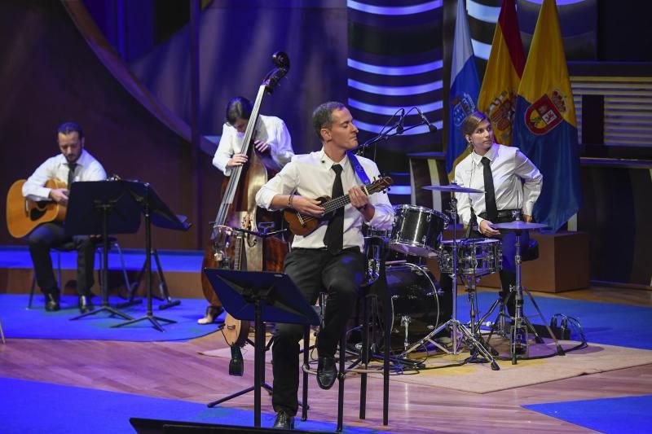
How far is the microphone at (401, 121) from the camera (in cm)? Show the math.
Edges: (402, 108), (399, 134)
Real size across the view ≈ 14.9 cm
Apparent size = √((402 − 399)² + (134 − 108)²) = 26 px
Focal length ≈ 1830 px
Depth = focal length × real size / apparent size = 1830 × 14.9 / 26 = 1048.7 cm
